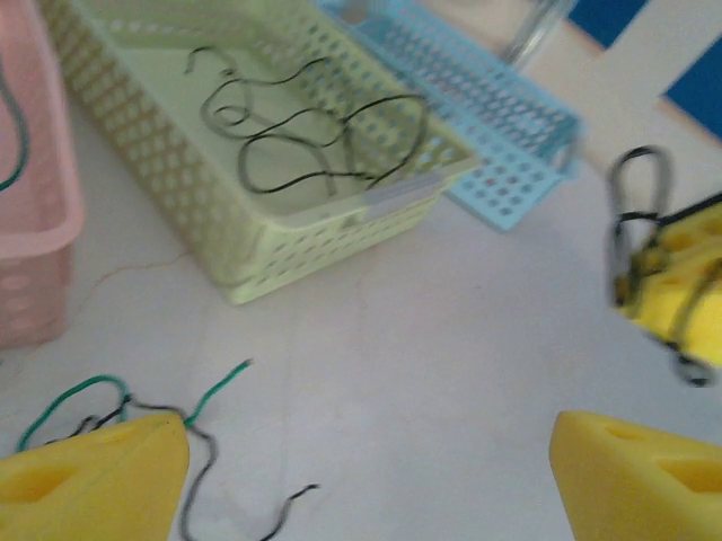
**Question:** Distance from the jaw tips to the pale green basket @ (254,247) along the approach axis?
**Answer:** 0.13 m

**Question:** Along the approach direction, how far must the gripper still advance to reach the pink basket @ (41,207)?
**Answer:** 0.16 m

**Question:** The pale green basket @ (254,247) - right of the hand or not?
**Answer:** No

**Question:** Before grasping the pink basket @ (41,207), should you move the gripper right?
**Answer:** No

